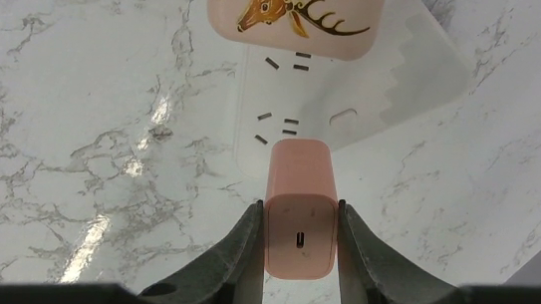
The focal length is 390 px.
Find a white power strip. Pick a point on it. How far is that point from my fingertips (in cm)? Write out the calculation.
Where the fingertips would meet: pixel (302, 214), depth ≈ 14.9 cm
White power strip: pixel (296, 95), depth ≈ 19.7 cm
Forward = object depth − fingertip depth = 19.7 − 14.9 = 4.8 cm
Right of the fingertips ≈ -0.3 cm
Down from the fingertips ≈ -5.4 cm
Distance = √(forward² + right² + down²) = √(4.8² + (-0.3)² + (-5.4)²) = 7.2 cm
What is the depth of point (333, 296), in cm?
34.0
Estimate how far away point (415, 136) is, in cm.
27.2
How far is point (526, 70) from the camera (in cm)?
26.4
